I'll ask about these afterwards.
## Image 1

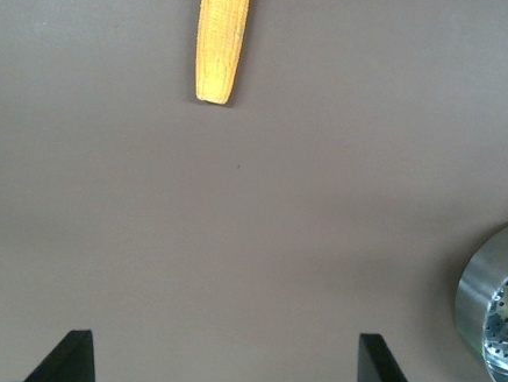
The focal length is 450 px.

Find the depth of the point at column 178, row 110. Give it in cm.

I'd say 53.5 cm.

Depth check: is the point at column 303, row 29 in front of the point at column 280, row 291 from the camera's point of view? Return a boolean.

True

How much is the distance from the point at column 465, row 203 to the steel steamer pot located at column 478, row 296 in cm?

Straight line: 11.4 cm.

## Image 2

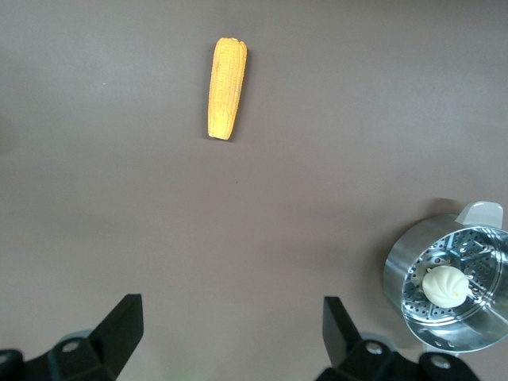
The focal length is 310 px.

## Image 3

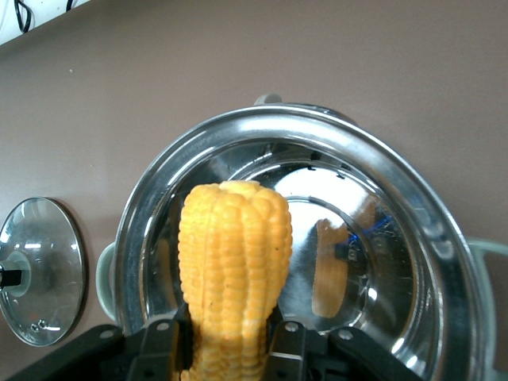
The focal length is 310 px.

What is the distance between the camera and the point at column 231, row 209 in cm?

Roughly 11.5 cm.

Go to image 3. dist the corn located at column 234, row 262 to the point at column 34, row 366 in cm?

Around 7.1 cm.

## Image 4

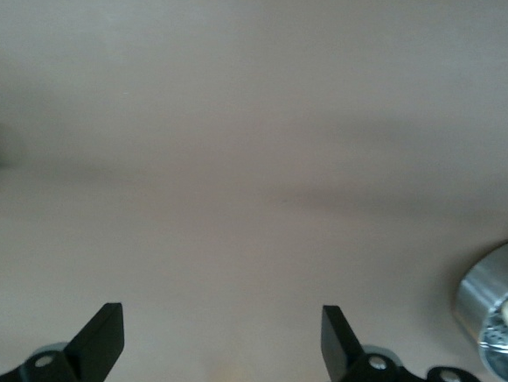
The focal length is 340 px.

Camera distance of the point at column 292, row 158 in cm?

Its depth is about 49.2 cm.

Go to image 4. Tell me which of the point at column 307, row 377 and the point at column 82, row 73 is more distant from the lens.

The point at column 307, row 377 lies farther out.

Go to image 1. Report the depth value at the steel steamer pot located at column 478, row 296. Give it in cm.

The camera is 54.4 cm from the steel steamer pot located at column 478, row 296.

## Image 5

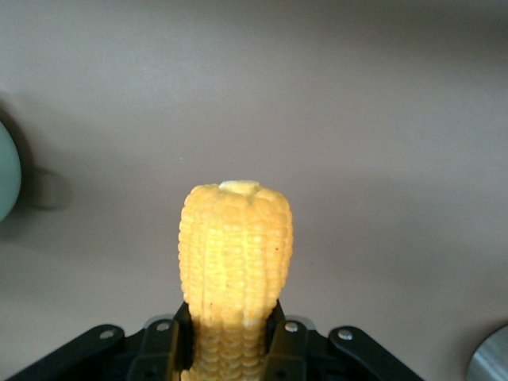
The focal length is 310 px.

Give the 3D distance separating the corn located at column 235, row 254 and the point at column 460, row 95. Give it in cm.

~47.1 cm

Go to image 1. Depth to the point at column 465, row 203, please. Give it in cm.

The point at column 465, row 203 sits about 56.1 cm away.

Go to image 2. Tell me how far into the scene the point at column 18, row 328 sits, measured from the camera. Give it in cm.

Close to 60.3 cm.

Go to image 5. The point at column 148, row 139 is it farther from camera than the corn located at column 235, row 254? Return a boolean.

True

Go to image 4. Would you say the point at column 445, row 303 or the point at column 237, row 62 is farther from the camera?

The point at column 445, row 303, it's more distant.

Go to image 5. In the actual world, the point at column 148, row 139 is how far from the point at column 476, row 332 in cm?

They're about 63.9 cm apart.

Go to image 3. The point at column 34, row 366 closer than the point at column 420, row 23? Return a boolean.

True

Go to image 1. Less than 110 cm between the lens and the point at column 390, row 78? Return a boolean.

True

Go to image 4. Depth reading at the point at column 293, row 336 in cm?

Approximately 61.4 cm.

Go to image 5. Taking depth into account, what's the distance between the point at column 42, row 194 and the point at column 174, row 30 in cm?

Close to 35.7 cm.

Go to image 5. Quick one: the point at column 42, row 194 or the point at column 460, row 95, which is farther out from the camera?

My answer is the point at column 42, row 194.

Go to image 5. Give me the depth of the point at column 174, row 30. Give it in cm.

45.1 cm.

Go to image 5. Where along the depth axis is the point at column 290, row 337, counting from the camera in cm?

11.1 cm.

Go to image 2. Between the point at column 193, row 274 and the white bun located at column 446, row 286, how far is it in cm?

My estimate is 46.7 cm.

